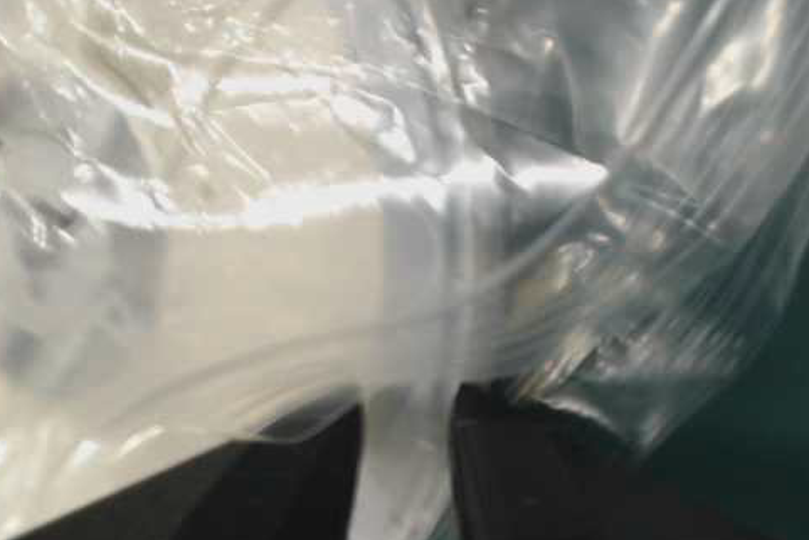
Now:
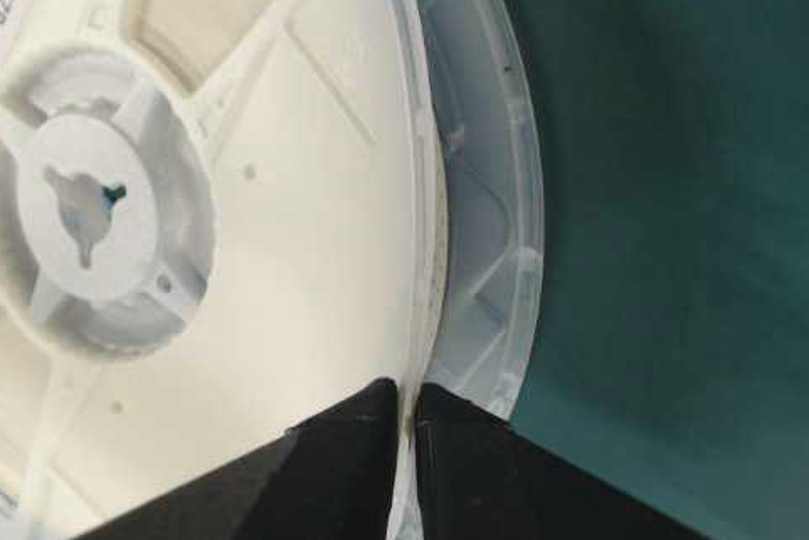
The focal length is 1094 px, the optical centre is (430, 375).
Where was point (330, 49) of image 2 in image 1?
out of view
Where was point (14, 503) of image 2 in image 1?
out of view
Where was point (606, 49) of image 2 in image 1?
out of view
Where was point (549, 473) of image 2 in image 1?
on the gripper
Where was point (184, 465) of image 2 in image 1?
out of view
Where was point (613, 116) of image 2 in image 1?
out of view
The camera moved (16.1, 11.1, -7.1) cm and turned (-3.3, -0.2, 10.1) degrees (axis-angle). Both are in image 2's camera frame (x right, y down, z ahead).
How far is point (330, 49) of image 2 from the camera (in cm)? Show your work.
Same point in image 1: out of view, so can't triangulate
Depth by eye ≈ 18.1 cm
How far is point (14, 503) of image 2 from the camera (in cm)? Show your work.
Same point in image 1: out of view, so can't triangulate
Depth by eye ≈ 23.5 cm
